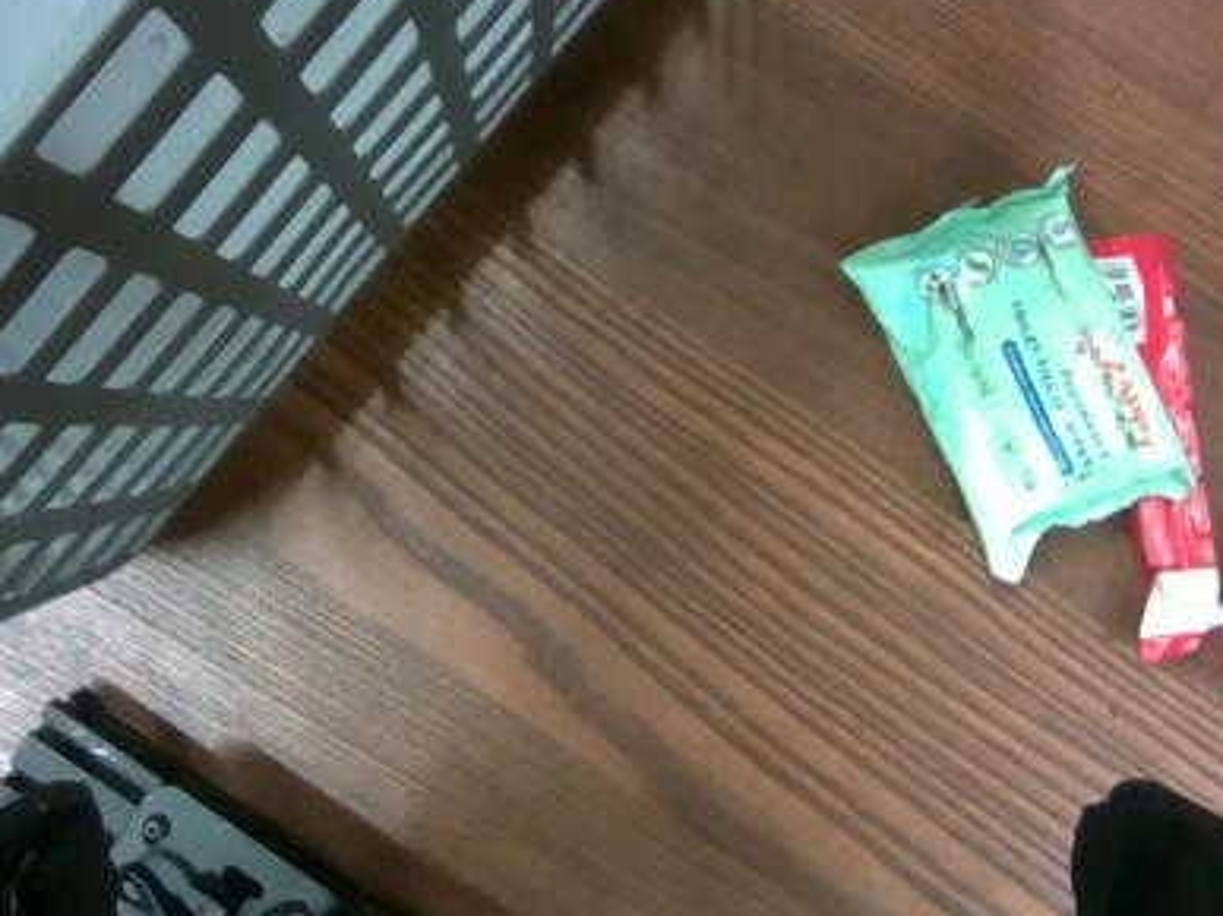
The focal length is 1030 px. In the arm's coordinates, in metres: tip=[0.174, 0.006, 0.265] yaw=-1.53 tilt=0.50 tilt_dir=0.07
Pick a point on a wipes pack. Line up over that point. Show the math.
Wipes pack: pixel (981, 289)
Where the gripper would land: (616, 598)
Gap right in the image ≈ 0.122 m
Gap up in the image ≈ 0.108 m
Image right, in the arm's axes = (cos(yaw), sin(yaw)) = (cos(-1.53), sin(-1.53)) = (0.041, -0.999)
Image up, in the arm's axes = (-sin(yaw), cos(yaw)) = (0.999, 0.041)
Move = gap right * image right + gap up * image up = 0.122 * (0.041, -0.999) + 0.108 * (0.999, 0.041) = (0.113, -0.117) m
New position = tip + move = (0.174, 0.006) + (0.113, -0.117) = (0.287, -0.111) m
Length of the move = sqrt(0.113^2 + (-0.117)^2) = 0.163 m
Already lined up (within 0.02 m)? 0.163 >= 0.02, so no
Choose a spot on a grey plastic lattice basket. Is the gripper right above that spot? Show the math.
Grey plastic lattice basket: pixel (188, 93)
Where the gripper would land: (616, 598)
Gap right in the image ≈ -0.066 m
Gap up in the image ≈ 0.095 m
Image right, in the arm's axes = (cos(yaw), sin(yaw)) = (cos(-1.53), sin(-1.53)) = (0.041, -0.999)
Image up, in the arm's axes = (-sin(yaw), cos(yaw)) = (0.999, 0.041)
Move = gap right * image right + gap up * image up = -0.066 * (0.041, -0.999) + 0.095 * (0.999, 0.041) = (0.092, 0.070) m
New position = tip + move = (0.174, 0.006) + (0.092, 0.070) = (0.266, 0.076) m
Length of the move = sqrt(0.092^2 + 0.070^2) = 0.116 m
Lined up (within 0.02 m)? 0.116 >= 0.02, so no
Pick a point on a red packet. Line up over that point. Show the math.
Red packet: pixel (1136, 257)
Where the gripper would land: (616, 598)
Gap right in the image ≈ 0.185 m
Gap up in the image ≈ 0.126 m
Image right, in the arm's axes = (cos(yaw), sin(yaw)) = (cos(-1.53), sin(-1.53)) = (0.041, -0.999)
Image up, in the arm's axes = (-sin(yaw), cos(yaw)) = (0.999, 0.041)
Move = gap right * image right + gap up * image up = 0.185 * (0.041, -0.999) + 0.126 * (0.999, 0.041) = (0.133, -0.180) m
New position = tip + move = (0.174, 0.006) + (0.133, -0.180) = (0.307, -0.174) m
Length of the move = sqrt(0.133^2 + (-0.180)^2) = 0.224 m
Already lined up (within 0.02 m)? 0.224 >= 0.02, so no
